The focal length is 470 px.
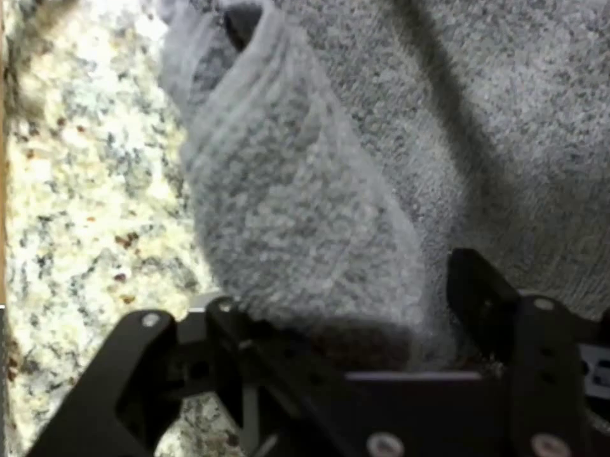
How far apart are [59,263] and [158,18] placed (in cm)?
9.0

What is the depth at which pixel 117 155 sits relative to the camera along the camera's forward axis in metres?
0.156

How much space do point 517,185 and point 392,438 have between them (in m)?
0.123

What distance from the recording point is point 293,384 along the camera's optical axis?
0.085 m

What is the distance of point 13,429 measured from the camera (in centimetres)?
16.1

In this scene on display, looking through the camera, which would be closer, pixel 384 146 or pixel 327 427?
pixel 327 427

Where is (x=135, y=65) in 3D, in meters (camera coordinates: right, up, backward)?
(-0.057, 0.055, -0.153)

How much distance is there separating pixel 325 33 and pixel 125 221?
0.092 metres

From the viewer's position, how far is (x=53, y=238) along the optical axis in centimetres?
15.5

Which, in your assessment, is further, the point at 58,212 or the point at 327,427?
the point at 58,212

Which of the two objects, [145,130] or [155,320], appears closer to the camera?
[155,320]

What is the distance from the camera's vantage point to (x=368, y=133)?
0.160 m

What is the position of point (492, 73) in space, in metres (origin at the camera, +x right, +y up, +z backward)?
(0.064, 0.053, -0.164)

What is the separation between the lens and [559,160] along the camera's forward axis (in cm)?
16.8

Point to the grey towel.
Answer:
(308,203)

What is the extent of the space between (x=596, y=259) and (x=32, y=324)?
196mm

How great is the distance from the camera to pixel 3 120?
147 mm

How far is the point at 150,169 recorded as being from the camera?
0.158 meters
